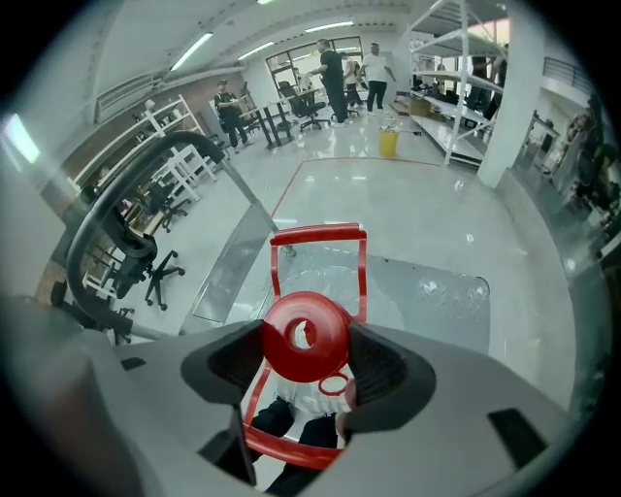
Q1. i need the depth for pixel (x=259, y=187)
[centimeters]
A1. Roughly 157.9 centimeters.

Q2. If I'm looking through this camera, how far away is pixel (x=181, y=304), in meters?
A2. Roughly 0.981 meters.

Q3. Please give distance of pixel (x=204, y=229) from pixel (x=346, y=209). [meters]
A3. Roughly 1.523 meters.

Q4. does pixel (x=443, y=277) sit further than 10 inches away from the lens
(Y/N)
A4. Y.

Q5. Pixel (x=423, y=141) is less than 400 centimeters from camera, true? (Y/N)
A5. Y.

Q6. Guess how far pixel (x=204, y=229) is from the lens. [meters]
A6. Roughly 1.449 meters.

